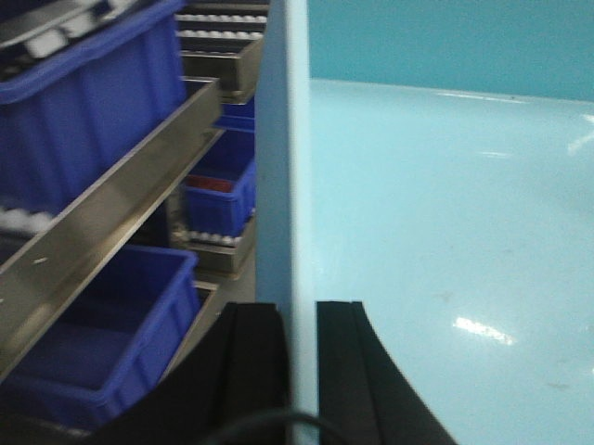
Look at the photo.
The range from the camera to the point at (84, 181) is 574 millimetres.
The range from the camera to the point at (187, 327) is 1009 millimetres.
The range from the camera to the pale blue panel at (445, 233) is 224 millimetres.
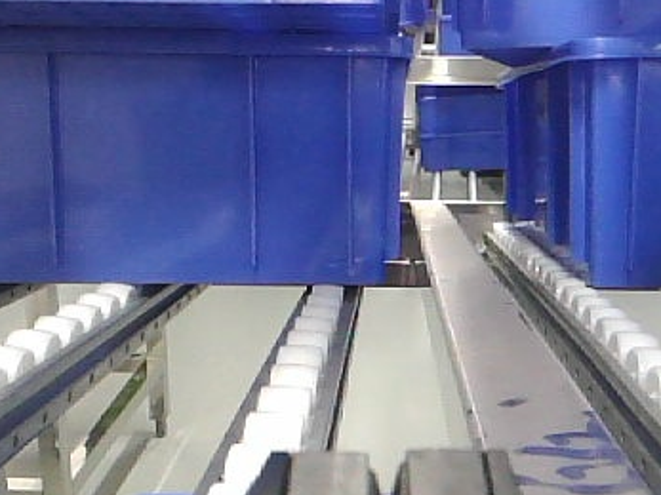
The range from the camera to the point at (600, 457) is 309 millimetres.
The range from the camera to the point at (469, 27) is 747 millimetres.
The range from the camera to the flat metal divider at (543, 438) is 330 millimetres.
